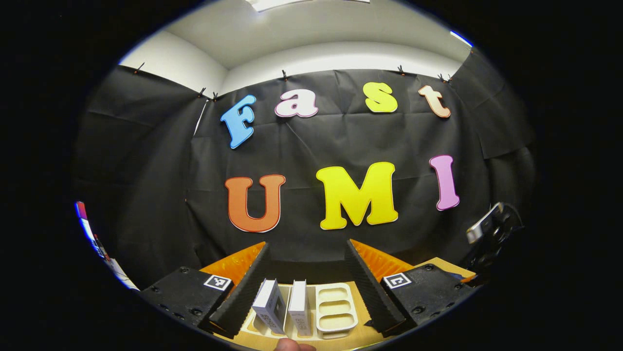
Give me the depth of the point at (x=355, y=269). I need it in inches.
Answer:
Around 4.1 in.
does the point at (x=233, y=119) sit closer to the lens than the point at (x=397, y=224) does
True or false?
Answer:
False.
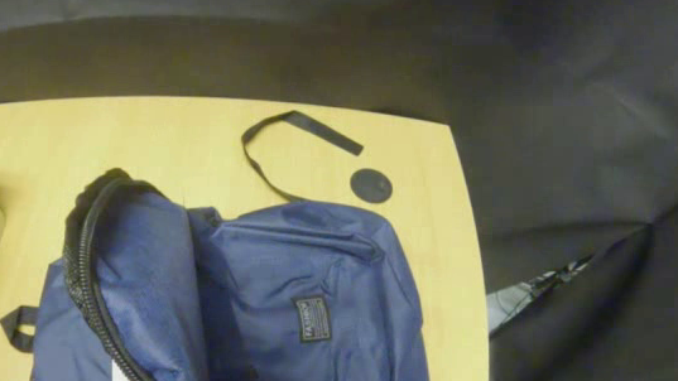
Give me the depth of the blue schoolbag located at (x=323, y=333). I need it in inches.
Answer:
Around 14.5 in.
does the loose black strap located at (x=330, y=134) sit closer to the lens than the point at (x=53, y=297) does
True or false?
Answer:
False.
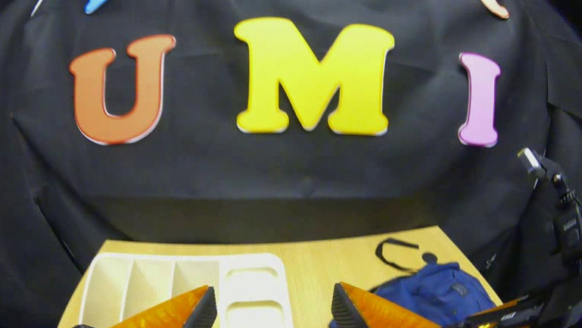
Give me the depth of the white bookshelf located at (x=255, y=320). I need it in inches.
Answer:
Around 12.2 in.
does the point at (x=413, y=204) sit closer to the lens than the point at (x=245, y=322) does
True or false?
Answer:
False.
